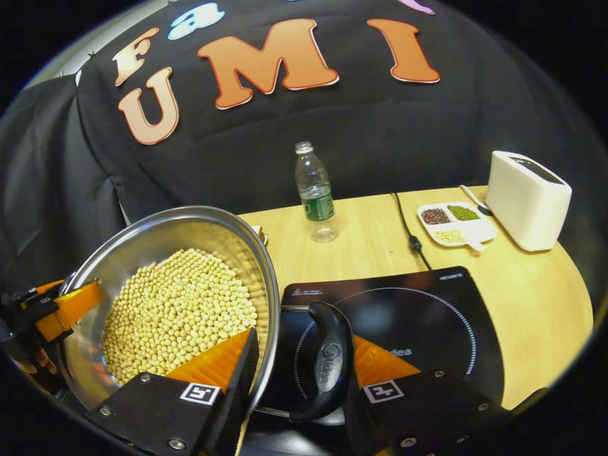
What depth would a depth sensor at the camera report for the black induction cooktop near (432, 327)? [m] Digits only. 0.201
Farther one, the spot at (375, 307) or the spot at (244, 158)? spot at (244, 158)
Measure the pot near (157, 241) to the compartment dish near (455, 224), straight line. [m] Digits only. 0.515
